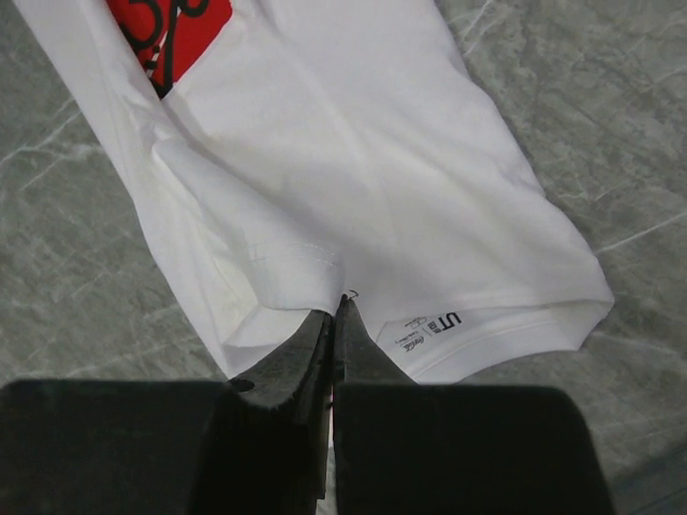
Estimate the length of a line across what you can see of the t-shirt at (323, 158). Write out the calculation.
True size: about 25.9 cm
Edge pixels: (151, 252), (470, 79)
Size in pixels = sqrt((470 - 151)^2 + (252 - 79)^2) = 363 px
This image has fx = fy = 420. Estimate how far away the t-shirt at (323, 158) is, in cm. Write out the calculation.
Depth = focal length * true size / size in pixels = 420 * 25.9 / 363 = 30.0 cm
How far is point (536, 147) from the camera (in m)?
0.263
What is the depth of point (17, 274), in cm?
39.2
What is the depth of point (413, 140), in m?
0.279
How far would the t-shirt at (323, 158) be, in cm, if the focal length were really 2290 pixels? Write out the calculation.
Depth = focal length * true size / size in pixels = 2290 * 25.9 / 363 = 163.4 cm
